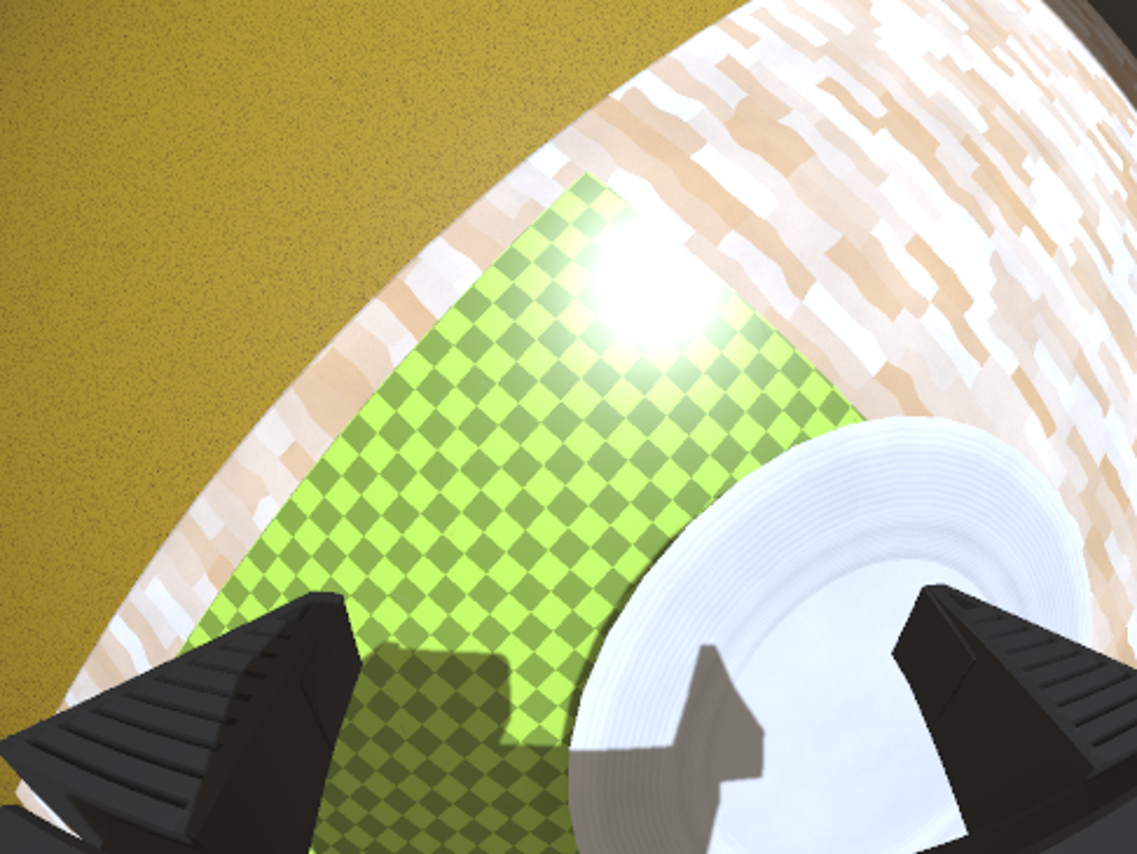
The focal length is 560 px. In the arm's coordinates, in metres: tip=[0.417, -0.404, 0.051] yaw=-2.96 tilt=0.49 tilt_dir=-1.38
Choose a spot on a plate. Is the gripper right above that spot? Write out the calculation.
Plate: at (794, 670)
Going straight down, the gripper lands at: (602, 550)
Offset right in the picture ≈ 0.065 m
Offset up in the picture ≈ -0.043 m
Picture right, in the arm's axes = (cos(yaw), sin(yaw)) = (cos(-2.96), sin(-2.96)) = (-0.984, -0.181)
Picture up, in the arm's axes = (-sin(yaw), cos(yaw)) = (0.181, -0.984)
Move = offset right · picture right + offset up · picture up = 0.065 · (-0.984, -0.181) + (-0.043) · (0.181, -0.984) = (-0.072, 0.031) m
Goal = tip + move = (0.417, -0.404) + (-0.072, 0.031) = (0.345, -0.373) m
Distance to move = √((-0.072)² + 0.031²) = 0.078 m
Lined up (within 0.02 m)? 0.078 ≥ 0.02, so no
